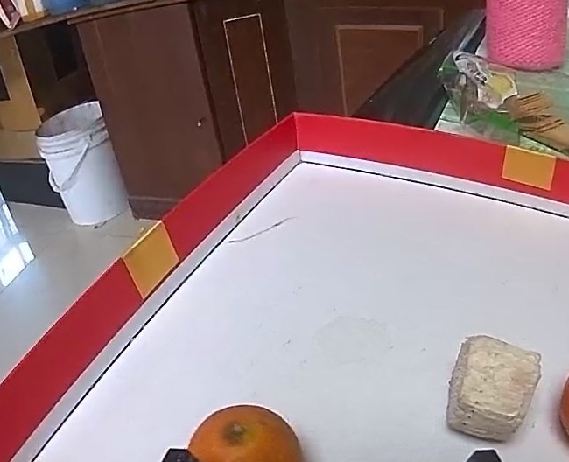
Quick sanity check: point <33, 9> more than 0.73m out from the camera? yes
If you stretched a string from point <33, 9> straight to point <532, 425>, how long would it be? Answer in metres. Somewhere around 1.831m.
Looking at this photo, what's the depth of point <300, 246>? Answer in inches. 9.0in or so.
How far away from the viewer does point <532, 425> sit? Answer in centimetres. It's roughly 14.4cm from the lens.
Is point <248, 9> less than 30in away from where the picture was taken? no
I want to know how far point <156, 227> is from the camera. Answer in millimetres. Somewhere near 203mm.
